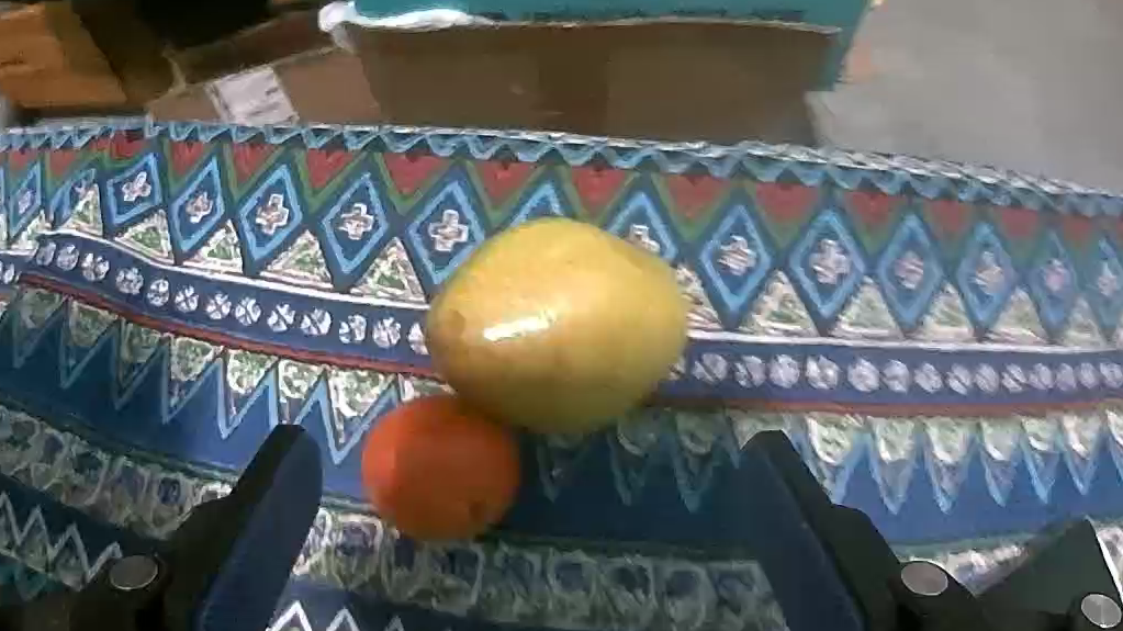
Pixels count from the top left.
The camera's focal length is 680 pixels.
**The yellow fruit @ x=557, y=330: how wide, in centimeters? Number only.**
6.8

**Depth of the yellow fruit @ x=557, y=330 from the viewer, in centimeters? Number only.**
18.0

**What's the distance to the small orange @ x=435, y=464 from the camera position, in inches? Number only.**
7.3

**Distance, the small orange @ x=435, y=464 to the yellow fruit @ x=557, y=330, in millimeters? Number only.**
52

